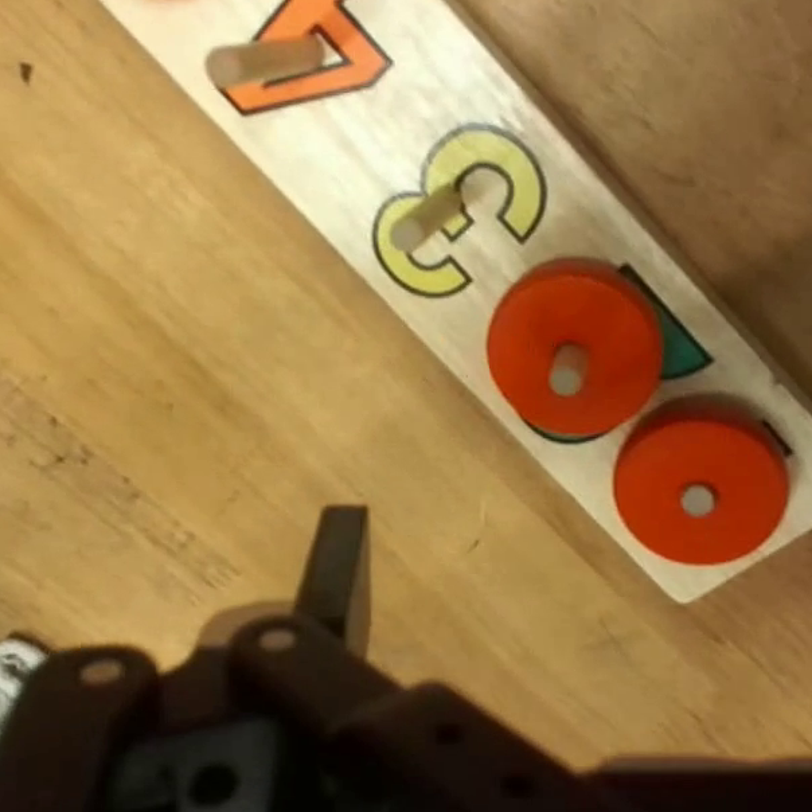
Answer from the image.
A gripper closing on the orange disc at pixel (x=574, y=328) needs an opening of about 4 cm.
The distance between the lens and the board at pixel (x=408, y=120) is 21 cm.
